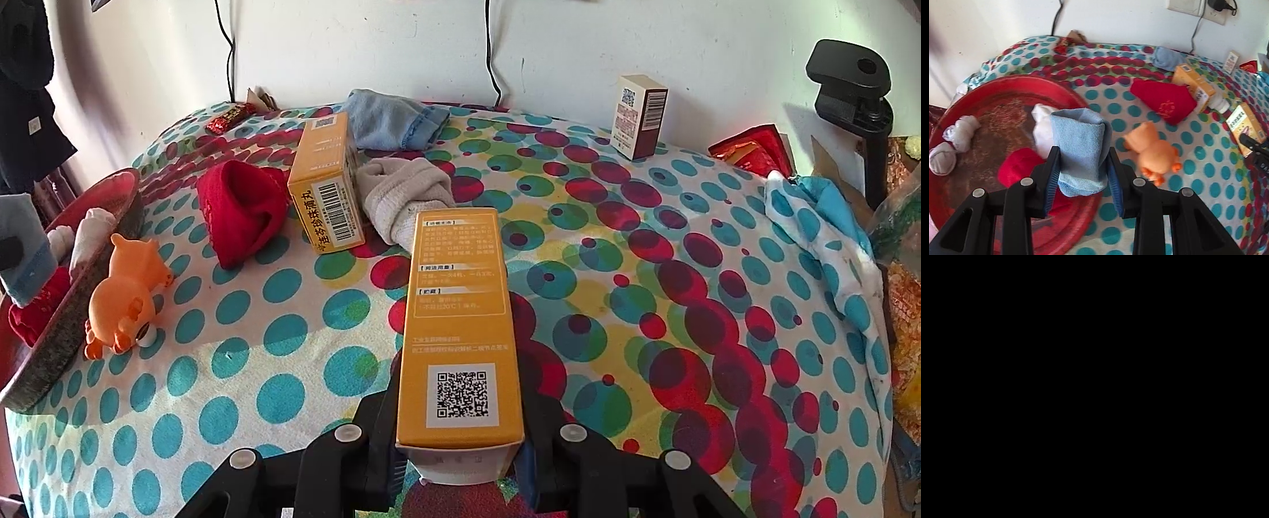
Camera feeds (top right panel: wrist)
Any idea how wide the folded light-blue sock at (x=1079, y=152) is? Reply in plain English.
The real-world width of the folded light-blue sock at (x=1079, y=152) is close to 3.2 centimetres.

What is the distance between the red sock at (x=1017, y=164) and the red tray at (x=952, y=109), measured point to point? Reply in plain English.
From the red sock at (x=1017, y=164) to the red tray at (x=952, y=109) it is 21.4 centimetres.

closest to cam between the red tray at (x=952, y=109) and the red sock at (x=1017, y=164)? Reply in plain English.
Comparing the red tray at (x=952, y=109) and the red sock at (x=1017, y=164), the smaller distance from the camera belongs to the red sock.

